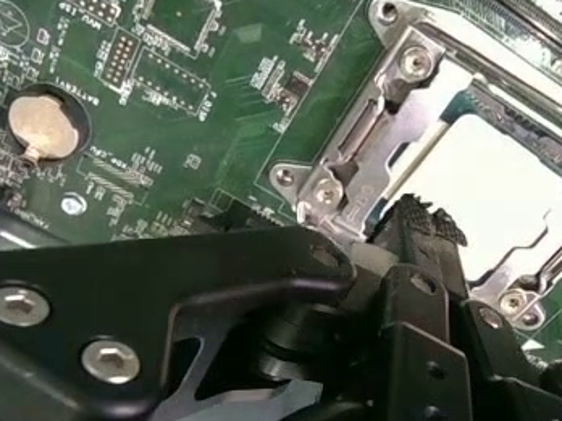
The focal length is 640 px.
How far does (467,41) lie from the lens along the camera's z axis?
0.163 metres

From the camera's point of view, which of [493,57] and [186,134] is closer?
[493,57]

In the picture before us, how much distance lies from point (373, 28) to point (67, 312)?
120mm

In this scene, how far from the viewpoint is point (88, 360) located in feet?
0.233

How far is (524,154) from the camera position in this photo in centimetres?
16.8

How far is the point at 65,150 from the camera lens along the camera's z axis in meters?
0.199

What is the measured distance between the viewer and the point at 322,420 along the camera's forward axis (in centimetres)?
8.0

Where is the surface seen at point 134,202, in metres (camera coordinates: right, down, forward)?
(-0.045, -0.002, 0.210)

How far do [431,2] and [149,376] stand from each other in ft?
0.415

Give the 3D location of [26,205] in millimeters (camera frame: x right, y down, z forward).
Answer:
(-80, -1, 218)

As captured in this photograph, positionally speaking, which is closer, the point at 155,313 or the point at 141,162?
the point at 155,313

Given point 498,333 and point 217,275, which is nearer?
point 217,275

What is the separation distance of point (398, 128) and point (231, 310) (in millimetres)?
95

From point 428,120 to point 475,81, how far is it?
16 millimetres

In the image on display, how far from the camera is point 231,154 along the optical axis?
0.640 ft

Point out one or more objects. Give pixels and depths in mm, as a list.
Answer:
- green motherboard [183, 4]: 176 mm
- closed silvery cpu cover [399, 70]: 166 mm

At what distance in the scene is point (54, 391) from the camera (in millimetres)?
67

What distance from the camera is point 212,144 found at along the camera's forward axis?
0.639 feet
